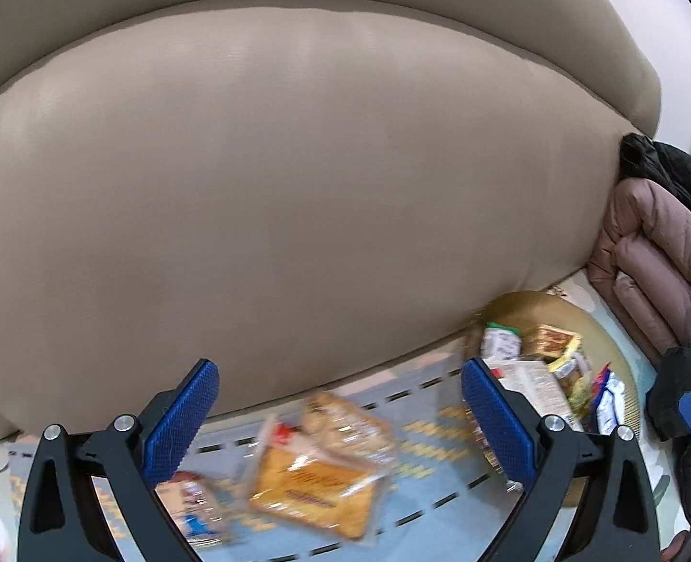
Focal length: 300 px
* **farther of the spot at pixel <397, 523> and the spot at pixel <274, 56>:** spot at pixel <397, 523>
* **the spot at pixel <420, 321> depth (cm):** 27.4
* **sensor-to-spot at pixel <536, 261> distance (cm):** 31.2
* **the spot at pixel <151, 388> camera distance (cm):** 19.2
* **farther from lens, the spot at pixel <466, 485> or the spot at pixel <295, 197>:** spot at pixel <466, 485>
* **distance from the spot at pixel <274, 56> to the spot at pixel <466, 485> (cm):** 37.9
